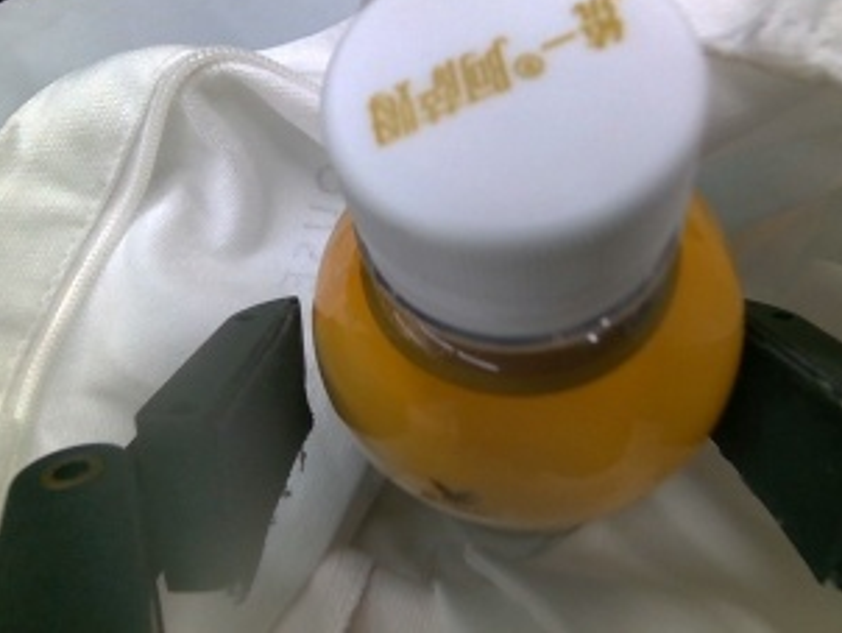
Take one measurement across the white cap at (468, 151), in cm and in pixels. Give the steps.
True span ~ 2.6 cm
Edge pixels: (333, 151), (695, 151)
Span in the image = 695 - 333 = 362 px
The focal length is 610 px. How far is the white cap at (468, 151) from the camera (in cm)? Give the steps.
Depth = focal length * true span / span in the image = 610 * 2.6 / 362 = 4.4 cm
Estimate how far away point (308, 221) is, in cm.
15.5
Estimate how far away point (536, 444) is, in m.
0.06
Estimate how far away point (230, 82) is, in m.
0.13
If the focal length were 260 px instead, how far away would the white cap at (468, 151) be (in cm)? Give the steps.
Depth = focal length * true span / span in the image = 260 * 2.6 / 362 = 1.9 cm
